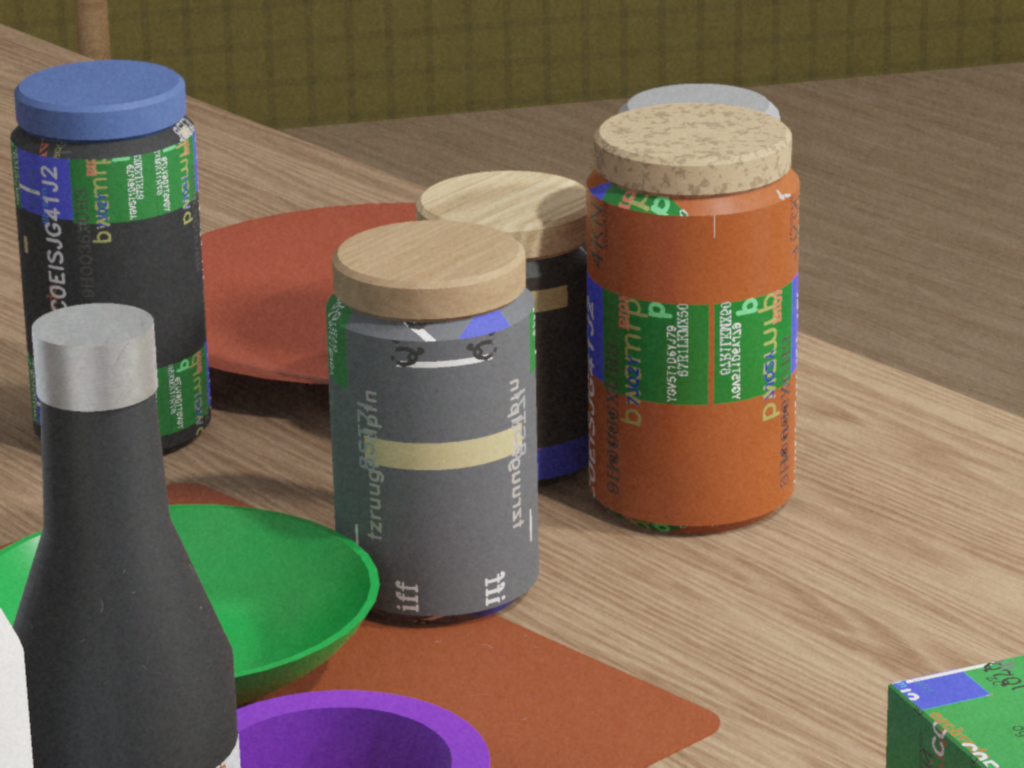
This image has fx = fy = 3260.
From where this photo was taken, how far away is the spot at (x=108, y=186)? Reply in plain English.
Roughly 1.26 metres.
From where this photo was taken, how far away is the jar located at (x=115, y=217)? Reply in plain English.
Roughly 1.27 metres.
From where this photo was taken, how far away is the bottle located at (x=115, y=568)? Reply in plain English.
Roughly 0.81 metres.
